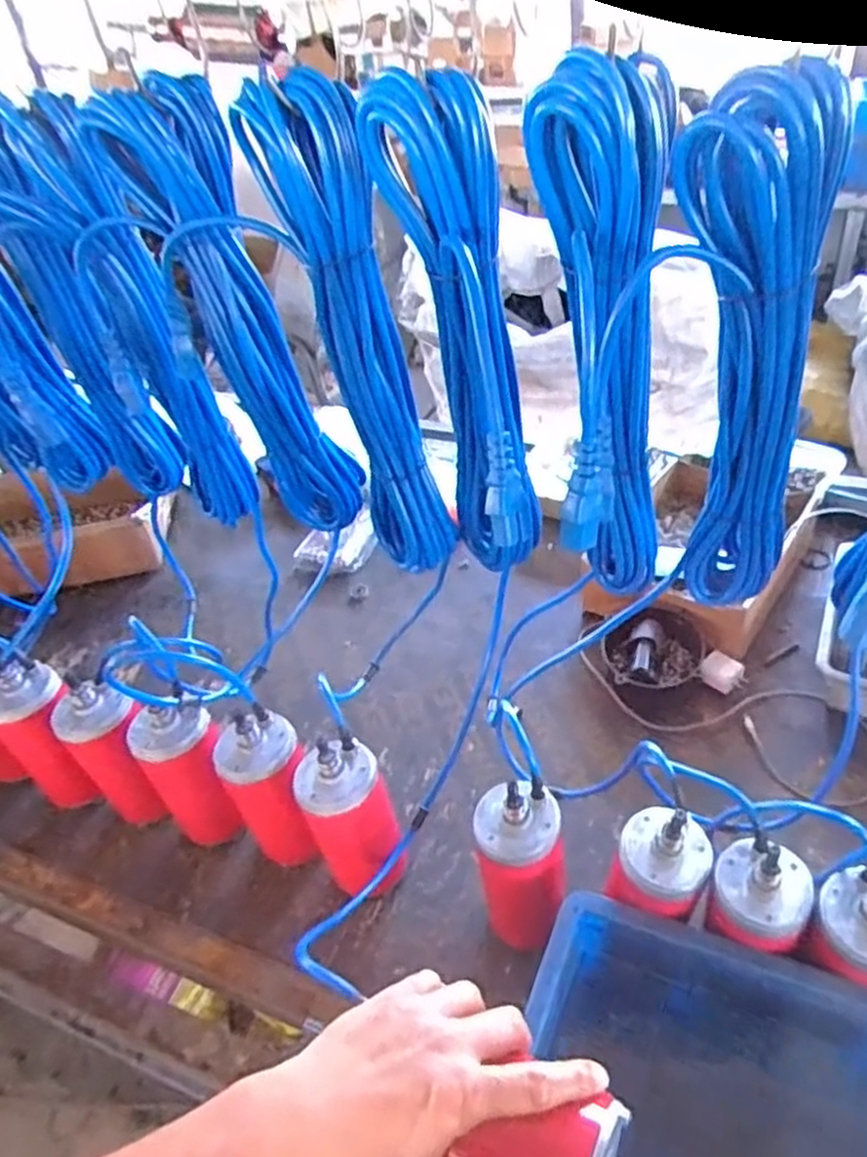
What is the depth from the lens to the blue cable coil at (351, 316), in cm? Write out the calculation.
Opposite edges: (278, 80), (441, 564)
True size across the view ≈ 36.9 cm
Size in pixels = sqrt((441 - 278)^2 + (564 - 80)^2) = 511 px
Focal length ≈ 730 px
Depth = focal length * true size / size in pixels = 730 * 36.9 / 511 = 52.7 cm
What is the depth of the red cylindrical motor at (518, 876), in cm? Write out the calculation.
Opposite edges: (513, 780), (529, 952)
True size across the view ≈ 15.1 cm
Size in pixels = sqrt((529 - 513)^2 + (952 - 780)^2) = 173 px
Depth = focal length * true size / size in pixels = 730 * 15.1 / 173 = 63.7 cm
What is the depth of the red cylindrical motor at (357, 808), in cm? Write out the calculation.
Opposite edges: (320, 739), (382, 894)
True size across the view ≈ 16.0 cm
Size in pixels = sqrt((382 - 320)^2 + (894 - 739)^2) = 167 px
Depth = focal length * true size / size in pixels = 730 * 16.0 / 167 = 69.9 cm
